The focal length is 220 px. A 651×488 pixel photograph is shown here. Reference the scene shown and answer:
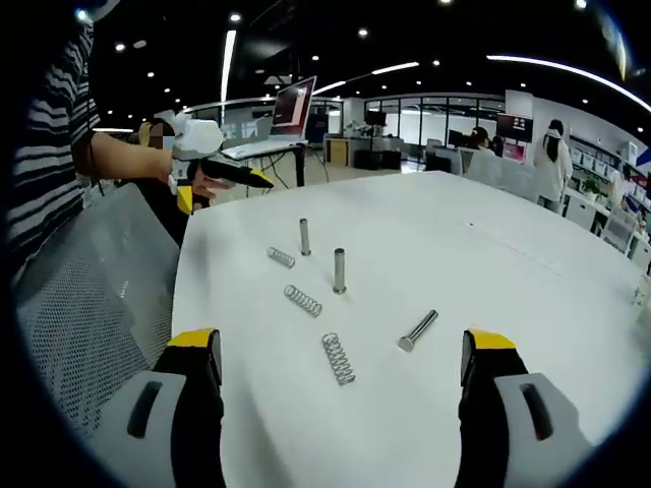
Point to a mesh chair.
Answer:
(93, 295)

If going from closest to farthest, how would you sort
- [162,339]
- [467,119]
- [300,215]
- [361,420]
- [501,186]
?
[361,420] → [162,339] → [300,215] → [501,186] → [467,119]

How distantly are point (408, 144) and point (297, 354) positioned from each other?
599.1 centimetres

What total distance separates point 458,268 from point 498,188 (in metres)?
0.95

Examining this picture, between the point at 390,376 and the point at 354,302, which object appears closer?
the point at 390,376

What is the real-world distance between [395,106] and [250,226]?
624.1cm

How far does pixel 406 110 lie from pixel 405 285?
617.2 centimetres

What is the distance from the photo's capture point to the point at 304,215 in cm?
51.4

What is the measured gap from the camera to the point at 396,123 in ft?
17.11

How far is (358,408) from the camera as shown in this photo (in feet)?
0.45

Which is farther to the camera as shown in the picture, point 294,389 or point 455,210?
point 455,210

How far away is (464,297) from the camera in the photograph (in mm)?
251

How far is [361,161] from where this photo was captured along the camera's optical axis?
16.382 feet

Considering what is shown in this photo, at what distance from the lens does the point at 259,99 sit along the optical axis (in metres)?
4.53

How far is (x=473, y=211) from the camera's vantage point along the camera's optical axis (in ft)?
1.84

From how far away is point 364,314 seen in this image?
0.24 meters

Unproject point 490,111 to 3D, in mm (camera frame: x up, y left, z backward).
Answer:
(3090, -3714, -3399)

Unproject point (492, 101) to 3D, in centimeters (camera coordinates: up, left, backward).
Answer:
(332.4, -375.4, -323.0)
